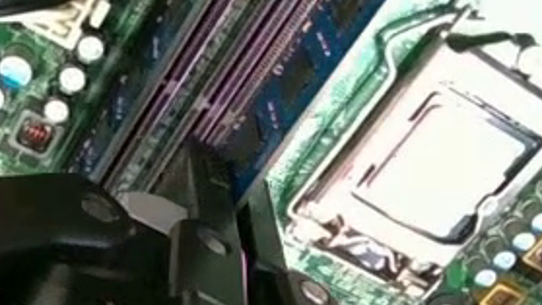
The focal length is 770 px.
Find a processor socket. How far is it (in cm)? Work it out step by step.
Position in the image: (463, 133)
Edge pixels: (348, 261), (515, 74)
Size in the image = sqrt((515 - 348)^2 + (261 - 74)^2) = 251 px
Real size: about 6.5 cm
Distance from the camera = focal length * real size / size in the image = 770 * 6.5 / 251 = 19.9 cm
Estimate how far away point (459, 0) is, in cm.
17.9
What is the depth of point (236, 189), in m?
0.159
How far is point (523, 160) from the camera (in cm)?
19.9
